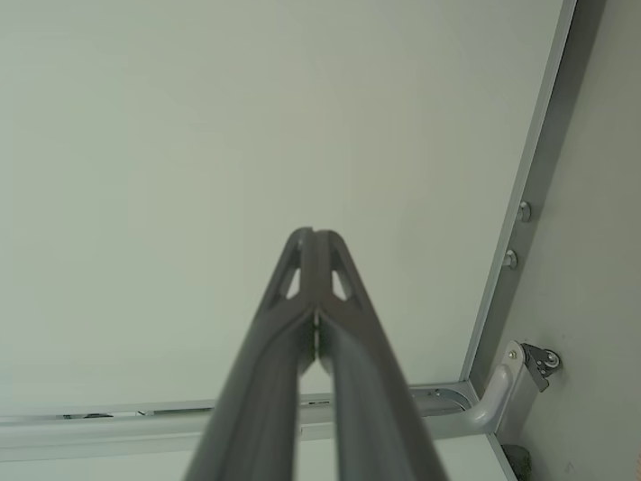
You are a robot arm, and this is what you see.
<question>dist the surface at (207, 389) to the surface at (563, 12)? [mm] Digits only.</question>
<answer>886</answer>
<question>depth from camera for the surface at (192, 369)
[mm] Digits only.</question>
<answer>868</answer>
<question>distance camera the surface at (161, 257)
[mm] Digits only.</question>
<answer>728</answer>
